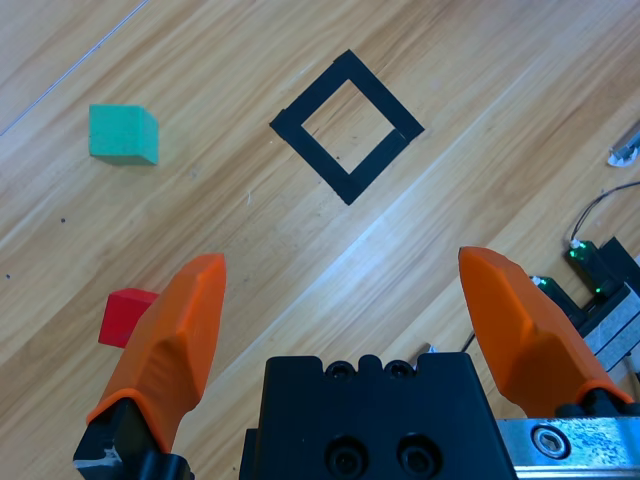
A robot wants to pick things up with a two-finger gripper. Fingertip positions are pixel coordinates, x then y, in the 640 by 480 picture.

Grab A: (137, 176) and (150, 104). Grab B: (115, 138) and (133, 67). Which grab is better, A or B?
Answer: A

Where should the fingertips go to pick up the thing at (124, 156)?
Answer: [[125, 92], [132, 188]]

